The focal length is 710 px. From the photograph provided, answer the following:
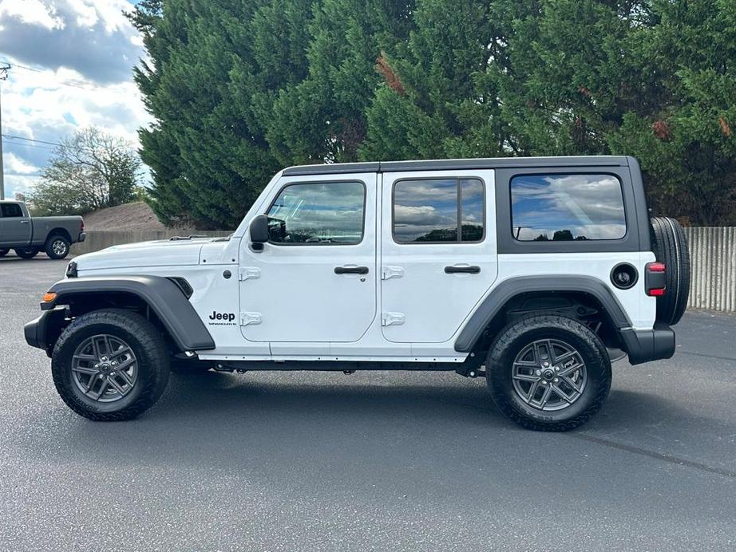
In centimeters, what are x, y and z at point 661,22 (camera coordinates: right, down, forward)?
(409, -353, 995)

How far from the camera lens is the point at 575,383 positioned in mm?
5042

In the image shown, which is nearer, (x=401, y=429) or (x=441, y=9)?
(x=401, y=429)

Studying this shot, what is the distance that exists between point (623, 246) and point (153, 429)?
3595 mm

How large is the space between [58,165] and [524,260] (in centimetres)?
3570

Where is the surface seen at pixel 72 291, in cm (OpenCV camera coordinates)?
(-219, 12, 529)

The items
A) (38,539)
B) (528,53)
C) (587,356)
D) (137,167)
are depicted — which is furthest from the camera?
(137,167)

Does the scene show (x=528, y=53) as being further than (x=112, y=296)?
Yes

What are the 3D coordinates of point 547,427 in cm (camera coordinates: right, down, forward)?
(126, 106, 502)

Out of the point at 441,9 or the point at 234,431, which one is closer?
the point at 234,431

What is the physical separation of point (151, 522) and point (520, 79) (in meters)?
10.2

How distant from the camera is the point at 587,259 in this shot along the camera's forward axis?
5.01 m

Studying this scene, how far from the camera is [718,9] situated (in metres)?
9.51

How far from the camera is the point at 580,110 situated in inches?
436

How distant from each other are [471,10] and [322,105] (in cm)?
457

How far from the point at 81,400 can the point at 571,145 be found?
8.29 metres

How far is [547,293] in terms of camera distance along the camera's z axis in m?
5.11

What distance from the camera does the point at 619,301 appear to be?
4.99 meters

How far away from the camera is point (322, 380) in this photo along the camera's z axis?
6.70 m

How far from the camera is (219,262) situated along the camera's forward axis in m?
5.32

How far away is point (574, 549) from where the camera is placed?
130 inches

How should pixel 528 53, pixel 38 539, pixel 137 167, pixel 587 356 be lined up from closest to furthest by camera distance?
pixel 38 539 → pixel 587 356 → pixel 528 53 → pixel 137 167

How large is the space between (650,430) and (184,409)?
3.54m
